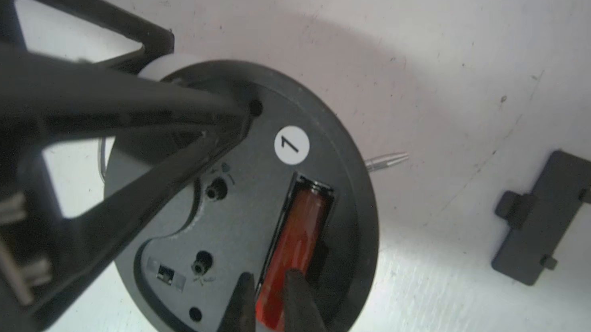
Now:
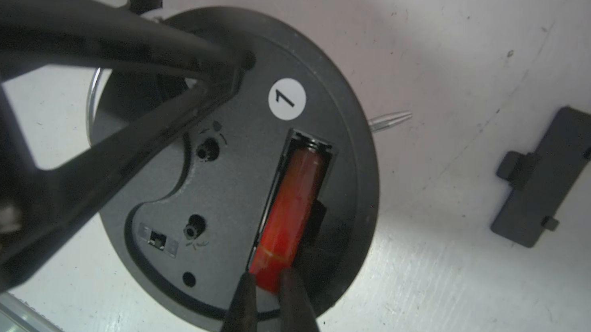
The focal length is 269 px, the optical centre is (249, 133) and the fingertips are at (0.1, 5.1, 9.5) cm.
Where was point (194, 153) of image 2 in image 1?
[204, 192]
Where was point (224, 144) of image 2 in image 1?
[232, 185]
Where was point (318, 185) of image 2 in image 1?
[320, 226]
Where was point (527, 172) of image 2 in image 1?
[524, 212]
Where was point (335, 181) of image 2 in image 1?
[336, 223]
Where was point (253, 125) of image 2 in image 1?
[260, 167]
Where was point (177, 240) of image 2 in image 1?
[185, 275]
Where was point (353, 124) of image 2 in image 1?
[353, 170]
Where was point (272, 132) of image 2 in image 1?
[278, 175]
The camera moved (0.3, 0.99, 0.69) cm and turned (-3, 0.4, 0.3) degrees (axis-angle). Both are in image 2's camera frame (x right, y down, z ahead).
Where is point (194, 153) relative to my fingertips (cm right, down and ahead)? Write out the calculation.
In image 1: (204, 192)
Lens distortion: small, but non-square pixels can throw off triangulation
Depth by eye ≈ 10.5 cm
Right of the camera = (x - centre x) × depth / focal length = (194 - 249) × 10.5 / 269 = -2.1 cm
Down from the camera = (y - centre y) × depth / focal length = (153 - 133) × 10.5 / 269 = 0.8 cm
Offset = (right, down, depth) - fingertips = (-2.1, 0.8, 10.5) - (0.1, 5.1, 9.5) = (-2.2, -4.3, 1.0) cm
Is that point where the fingertips would close? no
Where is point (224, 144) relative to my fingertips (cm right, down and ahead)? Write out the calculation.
In image 1: (232, 185)
Lens distortion: small, but non-square pixels can throw off triangulation
Depth by eye ≈ 10.2 cm
Right of the camera = (x - centre x) × depth / focal length = (224 - 249) × 10.2 / 269 = -0.9 cm
Down from the camera = (y - centre y) × depth / focal length = (144 - 133) × 10.2 / 269 = 0.4 cm
Offset = (right, down, depth) - fingertips = (-0.9, 0.4, 10.2) - (0.1, 5.1, 9.5) = (-1.0, -4.7, 0.7) cm
Is that point where the fingertips would close? no
